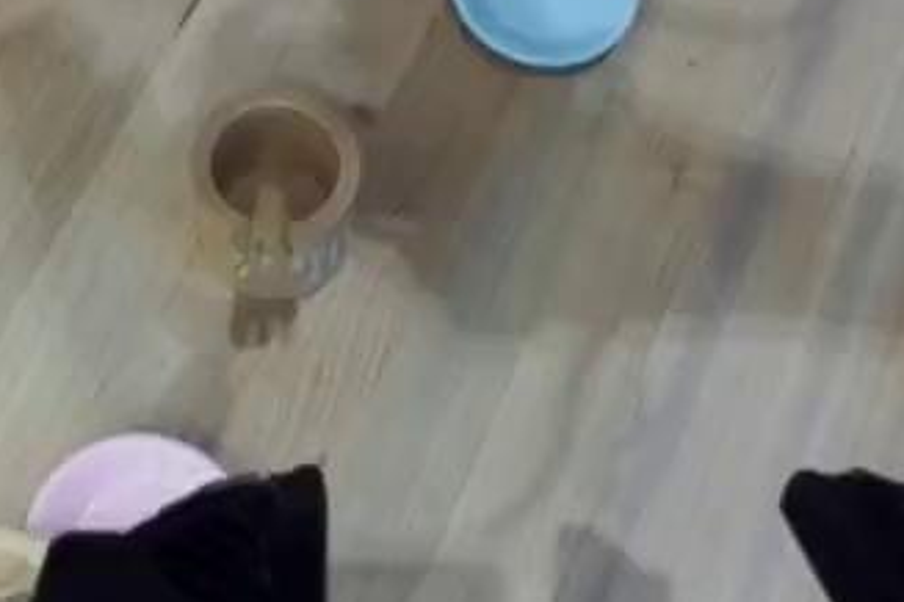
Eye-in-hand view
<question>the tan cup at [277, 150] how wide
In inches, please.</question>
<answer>2.1</answer>
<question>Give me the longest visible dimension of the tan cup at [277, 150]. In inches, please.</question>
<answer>3.0</answer>
